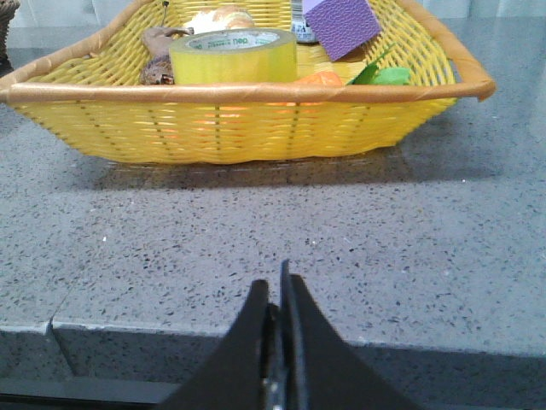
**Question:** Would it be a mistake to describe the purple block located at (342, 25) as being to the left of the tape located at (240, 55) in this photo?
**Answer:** Yes.

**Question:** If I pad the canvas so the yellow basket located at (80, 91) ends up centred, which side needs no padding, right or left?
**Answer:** Right.

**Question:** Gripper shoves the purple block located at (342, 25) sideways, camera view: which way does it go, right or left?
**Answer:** Right.

